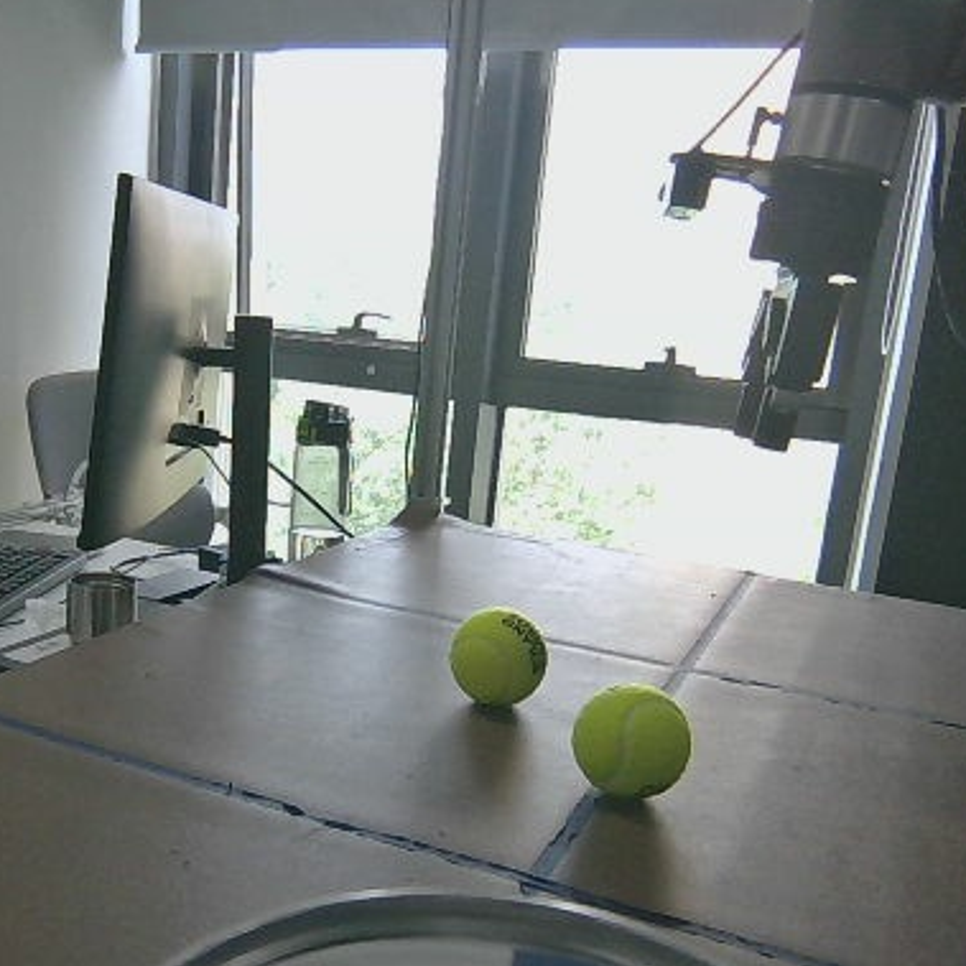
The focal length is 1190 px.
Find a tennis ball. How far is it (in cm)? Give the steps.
Pixel: (630, 737)
Edge pixels: (572, 741), (689, 741)
Apparent size = 689 - 572 = 117 px
True size ≈ 6.6 cm
Depth = focal length * true size / apparent size = 1190 * 6.6 / 117 = 67.1 cm
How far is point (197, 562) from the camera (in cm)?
153.1
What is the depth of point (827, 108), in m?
0.727
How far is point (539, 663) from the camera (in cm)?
80.6
